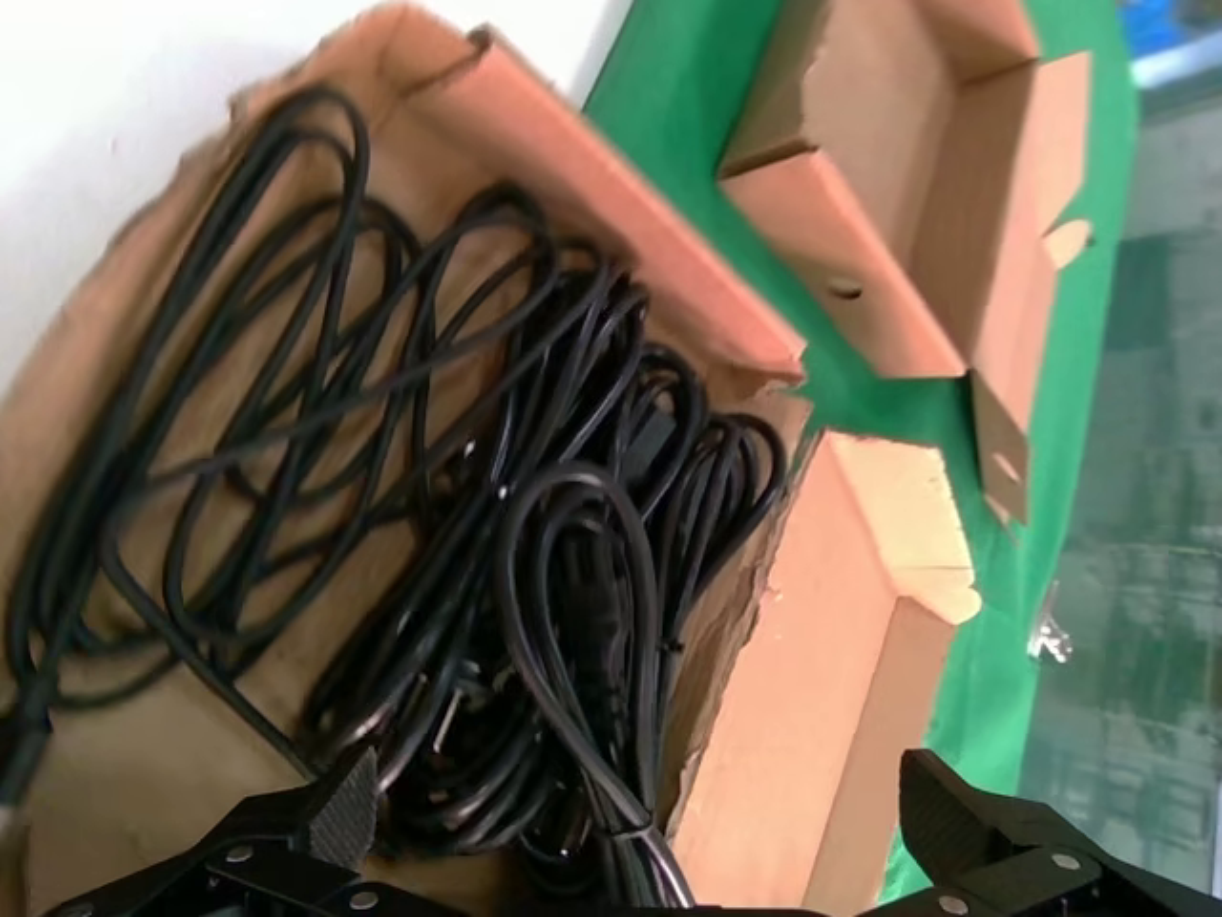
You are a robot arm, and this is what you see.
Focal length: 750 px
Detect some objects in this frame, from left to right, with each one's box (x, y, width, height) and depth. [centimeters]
brown cardboard box: [0, 6, 978, 905], 23.7 cm
black cable: [0, 88, 787, 818], 21.5 cm
brown cardboard box: [674, 434, 306, 483], 37.2 cm
brown cardboard box: [722, 0, 368, 522], 47.7 cm

